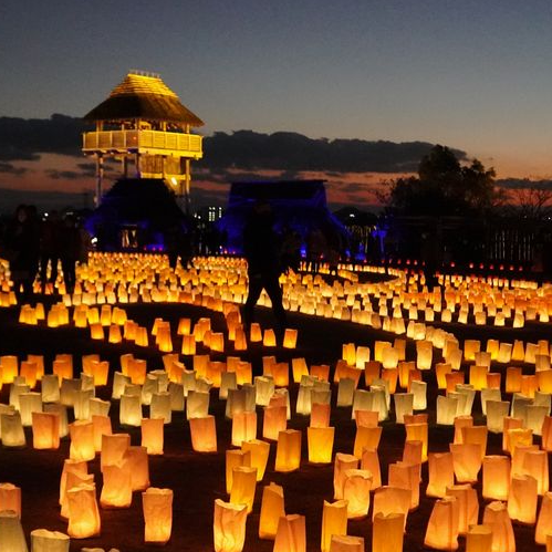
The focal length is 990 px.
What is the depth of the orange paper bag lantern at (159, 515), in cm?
578.9
